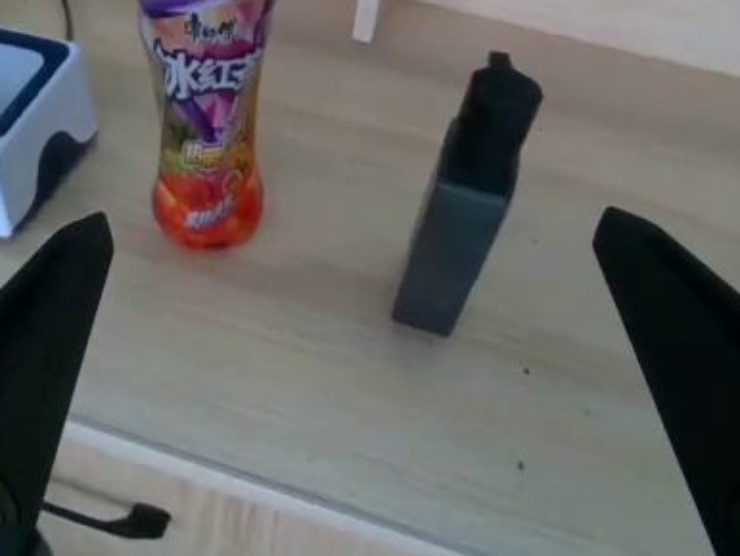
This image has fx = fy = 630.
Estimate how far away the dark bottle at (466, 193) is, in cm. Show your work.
Actual span ≈ 3.2 cm
Endpoints: (432, 181), (506, 207)
Span in the image = √((506 − 432)² + (207 − 181)²) = 78 px
Depth = focal length × actual span / span in the image = 630 × 3.2 / 78 = 25.8 cm
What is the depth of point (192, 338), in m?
0.334
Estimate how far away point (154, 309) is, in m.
0.343
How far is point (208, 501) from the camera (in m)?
0.306
